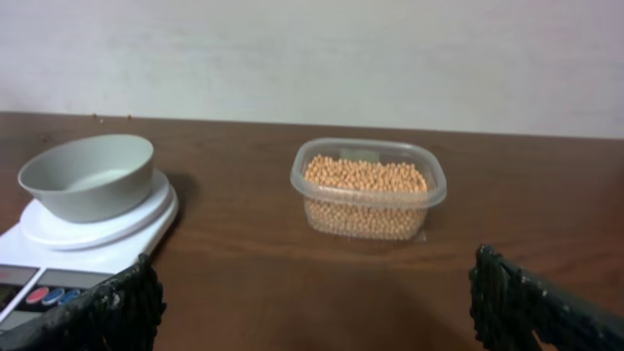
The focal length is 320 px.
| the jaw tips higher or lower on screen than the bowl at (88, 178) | Lower |
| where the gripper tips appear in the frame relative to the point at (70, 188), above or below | Below |
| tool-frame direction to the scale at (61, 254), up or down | Down |
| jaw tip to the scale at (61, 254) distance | 30.8 centimeters |
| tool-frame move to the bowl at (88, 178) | Left 25.8 centimeters; down 8.5 centimeters; forward 25.5 centimeters |
